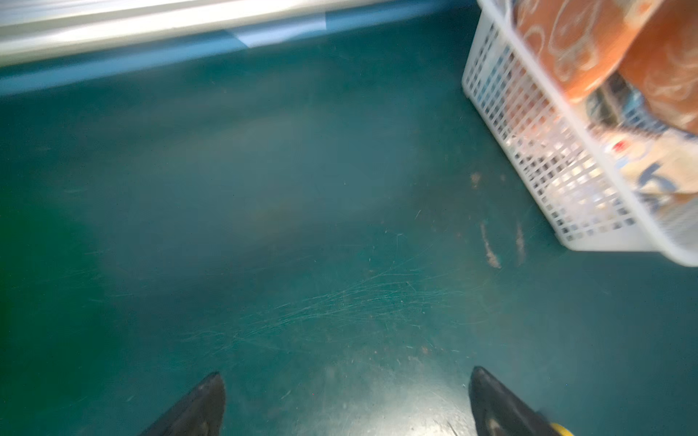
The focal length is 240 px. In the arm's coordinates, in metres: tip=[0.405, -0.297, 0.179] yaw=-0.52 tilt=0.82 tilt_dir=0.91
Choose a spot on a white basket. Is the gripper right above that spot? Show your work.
White basket: at (600, 218)
Where the gripper would land: (319, 342)
Gap right in the picture ≈ 0.280 m
Gap up in the picture ≈ 0.111 m
Picture right, in the arm's axes = (cos(yaw), sin(yaw)) = (cos(-0.52), sin(-0.52)) = (0.868, -0.497)
Picture up, in the arm's axes = (-sin(yaw), cos(yaw)) = (0.497, 0.868)
Move = gap right × picture right + gap up × picture up = 0.280 × (0.868, -0.497) + 0.111 × (0.497, 0.868) = (0.298, -0.043) m
Target = tip + move = (0.405, -0.297) + (0.298, -0.043) = (0.703, -0.340) m
Distance to move = √(0.298² + (-0.043)²) = 0.301 m
Lined up (within 0.02 m)? 0.301 ≥ 0.02, so no
